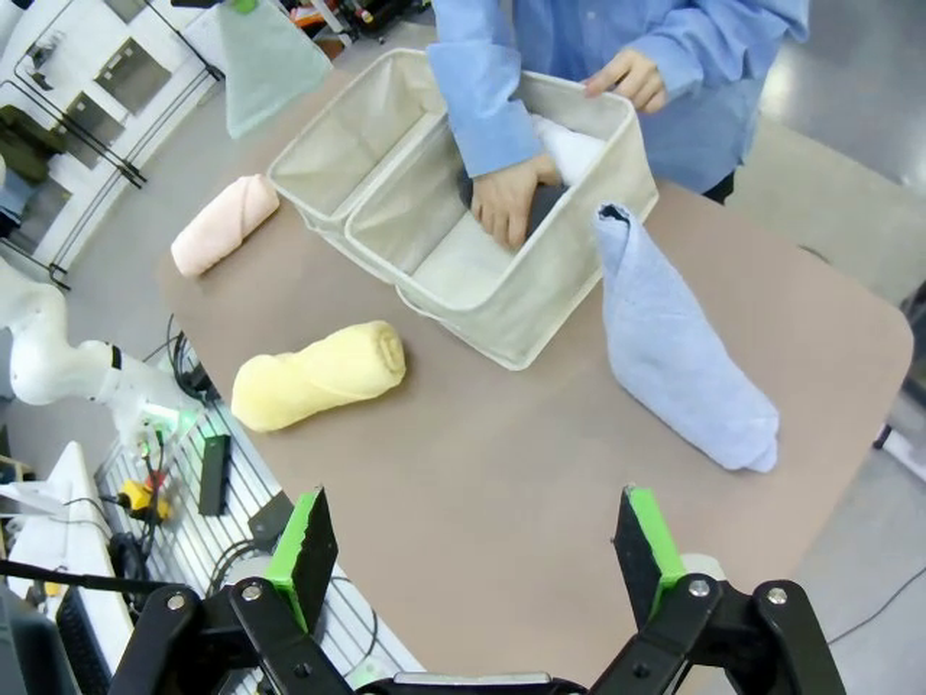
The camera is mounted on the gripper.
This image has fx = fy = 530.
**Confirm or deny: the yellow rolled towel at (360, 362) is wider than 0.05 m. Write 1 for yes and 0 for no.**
1

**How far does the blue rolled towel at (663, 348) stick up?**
0.183 m

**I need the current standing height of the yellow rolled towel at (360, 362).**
0.079 m

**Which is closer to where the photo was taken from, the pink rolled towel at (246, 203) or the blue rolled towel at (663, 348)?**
the blue rolled towel

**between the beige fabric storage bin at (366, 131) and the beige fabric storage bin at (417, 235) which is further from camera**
the beige fabric storage bin at (366, 131)

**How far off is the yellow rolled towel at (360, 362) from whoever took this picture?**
0.561 m

